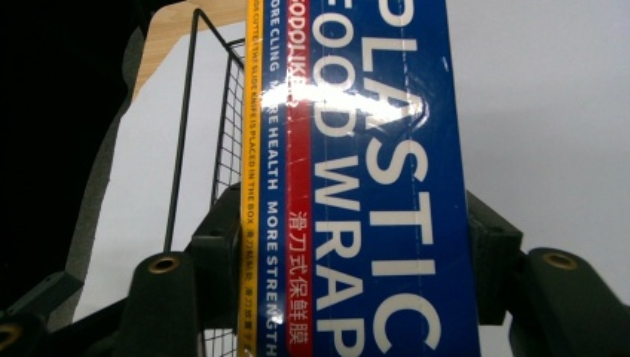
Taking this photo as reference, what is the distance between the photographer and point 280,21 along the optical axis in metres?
0.07

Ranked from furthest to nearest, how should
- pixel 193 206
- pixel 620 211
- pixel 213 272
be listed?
pixel 193 206 → pixel 620 211 → pixel 213 272

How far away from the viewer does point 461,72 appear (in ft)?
0.89

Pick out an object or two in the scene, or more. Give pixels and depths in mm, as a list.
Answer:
- box [372,185]: 66 mm

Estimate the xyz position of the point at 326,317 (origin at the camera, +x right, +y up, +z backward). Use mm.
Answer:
(2, -27, -62)

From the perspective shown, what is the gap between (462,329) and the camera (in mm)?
62

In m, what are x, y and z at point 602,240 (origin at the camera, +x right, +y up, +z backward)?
(0.187, -0.040, -0.208)

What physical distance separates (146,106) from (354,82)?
1.265ft

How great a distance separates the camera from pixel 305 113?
0.07m

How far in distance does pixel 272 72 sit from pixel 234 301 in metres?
0.05

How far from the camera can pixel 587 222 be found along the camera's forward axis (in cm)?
21.3

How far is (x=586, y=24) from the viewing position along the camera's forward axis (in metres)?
0.25

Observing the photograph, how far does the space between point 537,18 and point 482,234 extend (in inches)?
11.31

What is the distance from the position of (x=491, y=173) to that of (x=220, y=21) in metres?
0.35

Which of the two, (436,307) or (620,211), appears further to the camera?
(620,211)

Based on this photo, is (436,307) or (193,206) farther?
(193,206)

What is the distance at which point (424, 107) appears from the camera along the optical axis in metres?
0.07

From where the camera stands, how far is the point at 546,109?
0.790 feet
